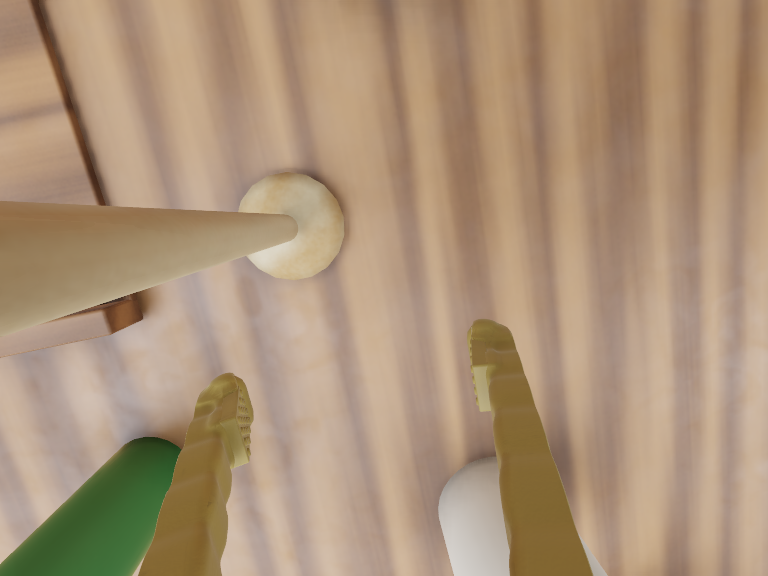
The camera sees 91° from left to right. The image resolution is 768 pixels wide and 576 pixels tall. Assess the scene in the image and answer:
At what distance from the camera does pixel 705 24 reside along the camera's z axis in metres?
0.242

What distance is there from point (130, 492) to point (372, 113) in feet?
0.886

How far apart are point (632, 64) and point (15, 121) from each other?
1.238 ft

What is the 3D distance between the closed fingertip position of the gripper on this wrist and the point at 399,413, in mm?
123

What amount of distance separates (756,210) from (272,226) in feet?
1.076

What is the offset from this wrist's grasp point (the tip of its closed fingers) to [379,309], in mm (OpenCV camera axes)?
(8, -22, 93)

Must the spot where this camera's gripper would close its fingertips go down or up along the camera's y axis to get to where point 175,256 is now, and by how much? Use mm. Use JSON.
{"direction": "up", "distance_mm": 43}

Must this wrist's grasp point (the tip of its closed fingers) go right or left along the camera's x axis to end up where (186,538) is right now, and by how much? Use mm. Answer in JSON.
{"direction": "left", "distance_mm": 31}

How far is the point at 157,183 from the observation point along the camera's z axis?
23.9 cm

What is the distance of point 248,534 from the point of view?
0.288 metres

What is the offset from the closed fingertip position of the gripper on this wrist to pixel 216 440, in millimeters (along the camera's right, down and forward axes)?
(-42, 11, -50)

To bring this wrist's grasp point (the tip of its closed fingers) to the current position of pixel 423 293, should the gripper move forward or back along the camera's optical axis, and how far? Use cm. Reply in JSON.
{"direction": "forward", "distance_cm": 9.3}

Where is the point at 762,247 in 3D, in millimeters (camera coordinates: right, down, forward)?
(271, -29, 272)

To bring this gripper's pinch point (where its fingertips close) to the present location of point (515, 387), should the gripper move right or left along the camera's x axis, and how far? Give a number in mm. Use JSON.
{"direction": "right", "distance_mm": 50}

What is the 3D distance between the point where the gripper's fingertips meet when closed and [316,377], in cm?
10.9

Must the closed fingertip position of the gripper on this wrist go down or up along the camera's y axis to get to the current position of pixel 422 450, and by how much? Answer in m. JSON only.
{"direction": "down", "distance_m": 0.085}

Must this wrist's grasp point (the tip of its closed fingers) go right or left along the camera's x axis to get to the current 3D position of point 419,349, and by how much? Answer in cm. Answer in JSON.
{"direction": "right", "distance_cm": 3.6}

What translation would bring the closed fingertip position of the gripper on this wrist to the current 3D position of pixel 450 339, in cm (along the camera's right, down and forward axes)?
(5.8, 0.0, 10.0)

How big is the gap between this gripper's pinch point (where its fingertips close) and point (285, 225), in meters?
0.079

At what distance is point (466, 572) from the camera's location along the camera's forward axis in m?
0.225
